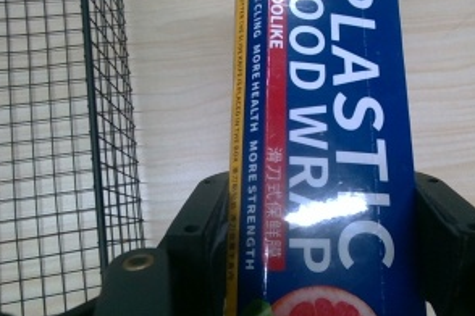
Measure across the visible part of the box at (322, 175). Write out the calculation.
True span ≈ 4.7 cm
Endpoints: (231, 175), (412, 175)
Apparent span = 412 - 231 = 181 px
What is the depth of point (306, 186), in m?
0.085
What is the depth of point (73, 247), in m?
0.230
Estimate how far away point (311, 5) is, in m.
0.101
